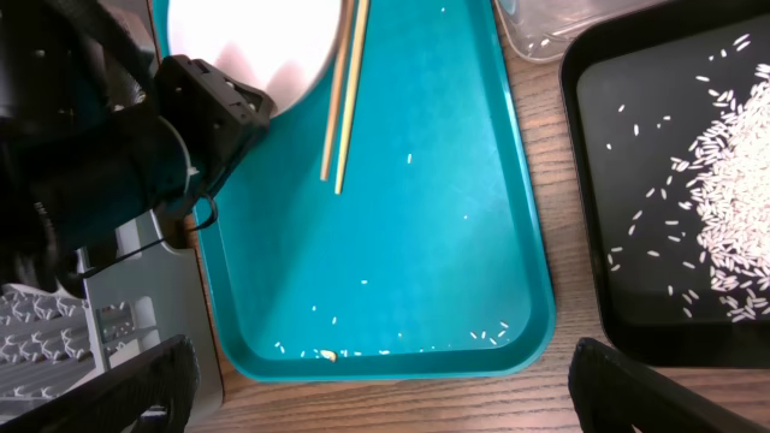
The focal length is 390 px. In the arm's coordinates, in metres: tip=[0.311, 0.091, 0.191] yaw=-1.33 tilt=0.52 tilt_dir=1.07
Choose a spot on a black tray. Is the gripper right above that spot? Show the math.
Black tray: pixel (634, 61)
Spot straight below the gripper: (492, 243)
Offset right in the picture ≈ 0.081 m
Offset up in the picture ≈ 0.115 m
Picture right, in the arm's axes = (cos(yaw), sin(yaw)) = (cos(-1.33), sin(-1.33)) = (0.238, -0.971)
Picture up, in the arm's axes = (-sin(yaw), cos(yaw)) = (0.971, 0.238)
Move = offset right × picture right + offset up × picture up = 0.081 × (0.238, -0.971) + 0.115 × (0.971, 0.238) = (0.131, -0.051) m
Goal = tip + move = (0.311, 0.091) + (0.131, -0.051) = (0.442, 0.040) m
Length of the move = √(0.131² + (-0.051)²) = 0.141 m
Lined up (within 0.02 m)? 0.141 ≥ 0.02, so no
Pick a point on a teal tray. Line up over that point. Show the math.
Teal tray: pixel (407, 257)
Spot straight below the gripper: (492, 243)
Offset right in the picture ≈ -0.063 m
Offset up in the picture ≈ -0.015 m
Picture right, in the arm's axes = (cos(yaw), sin(yaw)) = (cos(-1.33), sin(-1.33)) = (0.238, -0.971)
Picture up, in the arm's axes = (-sin(yaw), cos(yaw)) = (0.971, 0.238)
Move = offset right × picture right + offset up × picture up = -0.063 × (0.238, -0.971) + (-0.015) × (0.971, 0.238) = (-0.030, 0.058) m
Goal = tip + move = (0.311, 0.091) + (-0.030, 0.058) = (0.281, 0.149) m
Length of the move = √((-0.030)² + 0.058²) = 0.065 m
Lined up already (within 0.02 m)? 0.065 ≥ 0.02, so no
